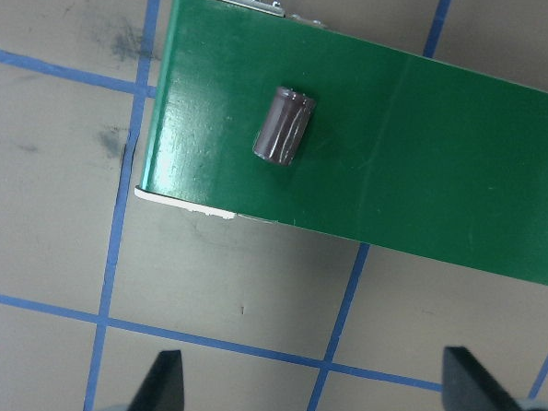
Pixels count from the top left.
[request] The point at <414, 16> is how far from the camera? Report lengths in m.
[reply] 0.370 m
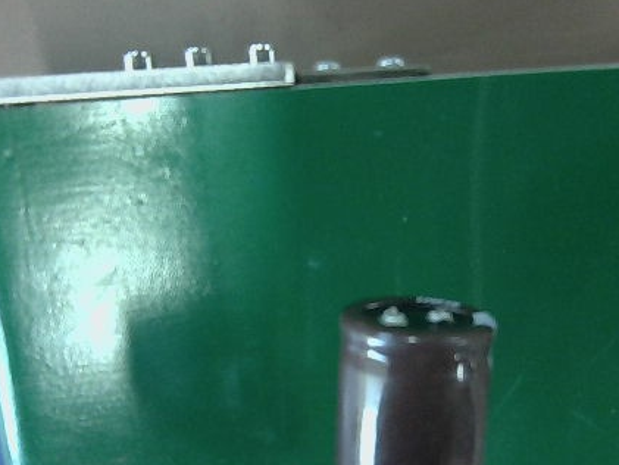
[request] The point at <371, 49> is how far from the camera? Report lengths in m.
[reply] 0.228 m
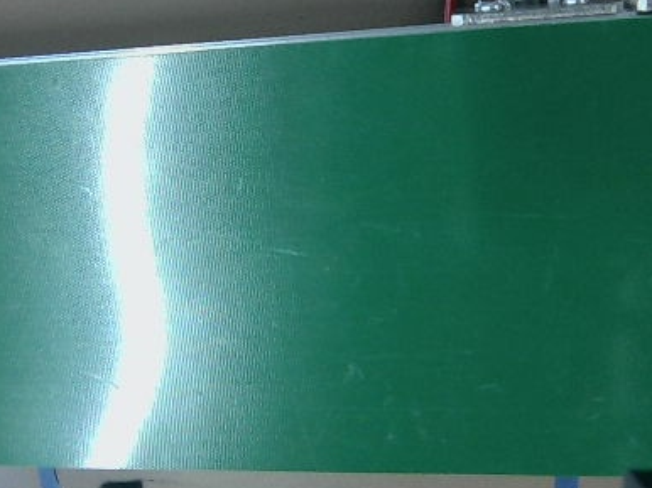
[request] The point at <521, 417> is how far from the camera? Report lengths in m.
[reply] 0.261 m
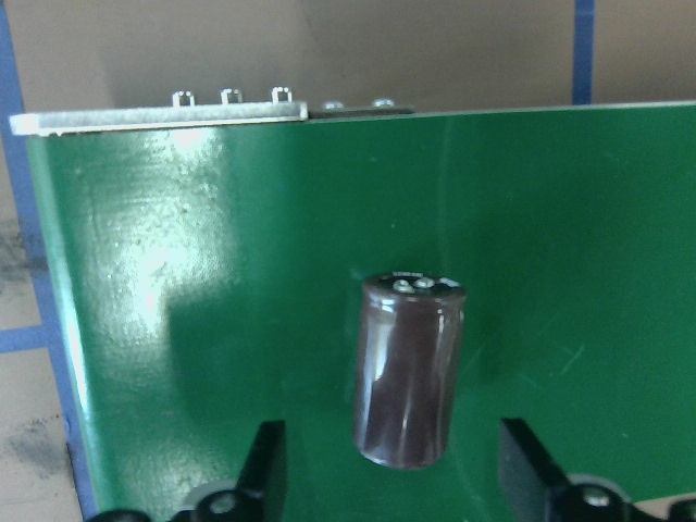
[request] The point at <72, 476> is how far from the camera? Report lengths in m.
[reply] 0.231 m
